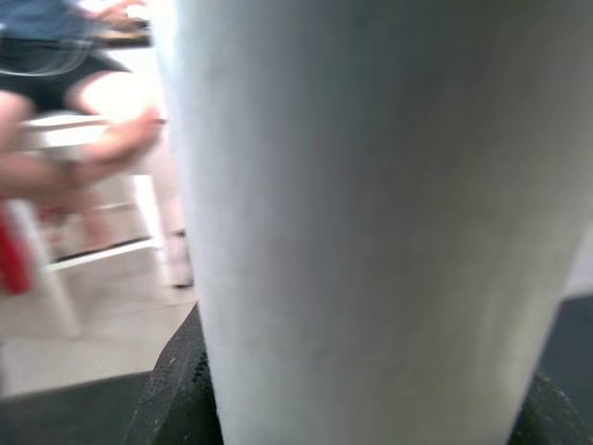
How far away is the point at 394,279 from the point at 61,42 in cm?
110.5

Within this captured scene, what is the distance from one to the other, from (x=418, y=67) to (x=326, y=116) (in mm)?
11

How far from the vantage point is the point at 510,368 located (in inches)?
2.27

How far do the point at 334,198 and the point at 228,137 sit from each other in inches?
0.61

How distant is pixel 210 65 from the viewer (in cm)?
4.5

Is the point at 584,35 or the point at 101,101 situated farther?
the point at 101,101

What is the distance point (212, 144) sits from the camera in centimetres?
4.9

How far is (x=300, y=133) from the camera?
0.143 ft

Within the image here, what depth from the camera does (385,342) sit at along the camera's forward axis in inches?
2.05

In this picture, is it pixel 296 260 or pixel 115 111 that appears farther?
pixel 115 111

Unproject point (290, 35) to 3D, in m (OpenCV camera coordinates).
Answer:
(-0.001, -0.020, 0.041)

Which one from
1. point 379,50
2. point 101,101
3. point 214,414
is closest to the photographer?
point 379,50

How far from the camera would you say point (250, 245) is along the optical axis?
0.168ft

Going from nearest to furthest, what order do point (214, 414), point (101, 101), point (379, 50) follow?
point (379, 50) → point (214, 414) → point (101, 101)

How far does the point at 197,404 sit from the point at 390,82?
5.6 cm

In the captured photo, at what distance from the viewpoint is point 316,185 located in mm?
45

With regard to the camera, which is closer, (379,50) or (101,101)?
(379,50)

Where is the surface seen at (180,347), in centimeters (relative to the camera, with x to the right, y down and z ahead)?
(-2.1, 2.3, 6.8)

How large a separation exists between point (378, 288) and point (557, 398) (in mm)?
43

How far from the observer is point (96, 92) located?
34.92 inches

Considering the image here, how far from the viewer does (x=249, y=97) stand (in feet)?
0.144

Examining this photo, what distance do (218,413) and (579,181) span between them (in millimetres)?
65

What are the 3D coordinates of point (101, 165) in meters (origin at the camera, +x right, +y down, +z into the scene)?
(-0.500, -0.138, 0.959)
